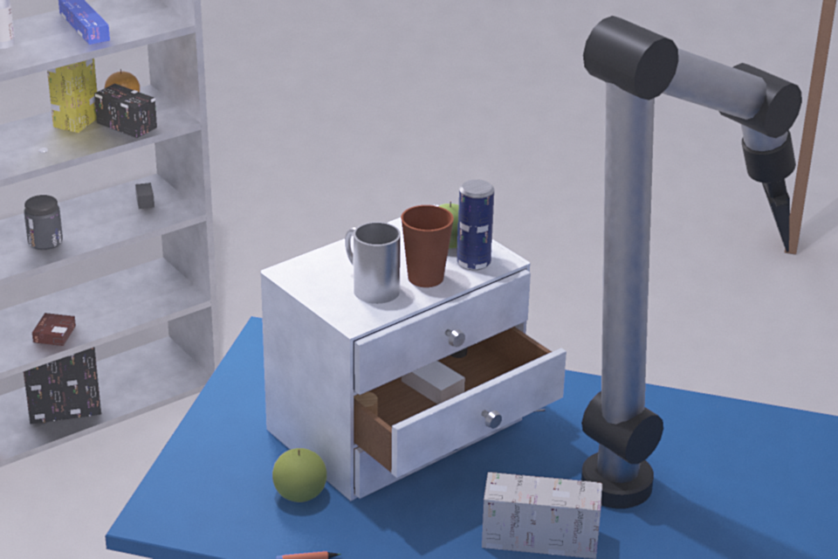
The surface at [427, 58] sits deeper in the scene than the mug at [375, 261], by 11.1 feet.
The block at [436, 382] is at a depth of 8.6 feet.
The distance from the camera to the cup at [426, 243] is 8.2 feet.
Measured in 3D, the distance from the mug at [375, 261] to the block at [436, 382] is 0.8 feet.
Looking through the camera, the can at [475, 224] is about 8.4 feet away.
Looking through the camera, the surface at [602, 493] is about 8.4 feet away.
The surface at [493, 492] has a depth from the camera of 8.1 feet.
